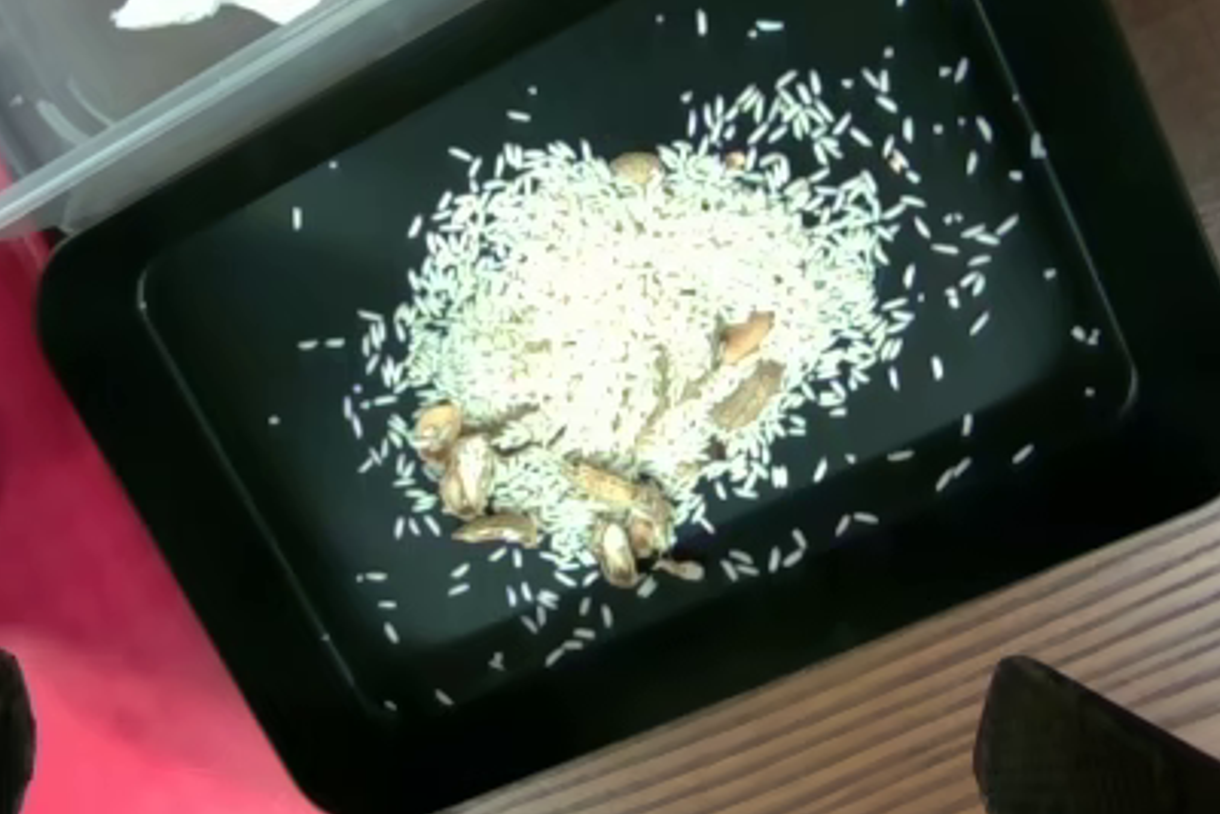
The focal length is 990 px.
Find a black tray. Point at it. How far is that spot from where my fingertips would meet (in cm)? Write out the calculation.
Where the fingertips would meet: at (501, 702), depth ≈ 9.5 cm
Black tray: at (190, 291), depth ≈ 29.4 cm
Forward = object depth − fingertip depth = 29.4 − 9.5 = 19.9 cm
Right of the fingertips ≈ -9.3 cm
Down from the fingertips ≈ -4.9 cm
Total distance = √(forward² + right² + down²) = √(19.9² + (-9.3)² + (-4.9)²) = 22.5 cm
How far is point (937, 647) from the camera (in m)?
0.292
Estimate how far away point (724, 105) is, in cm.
26.7
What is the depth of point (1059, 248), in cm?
26.6
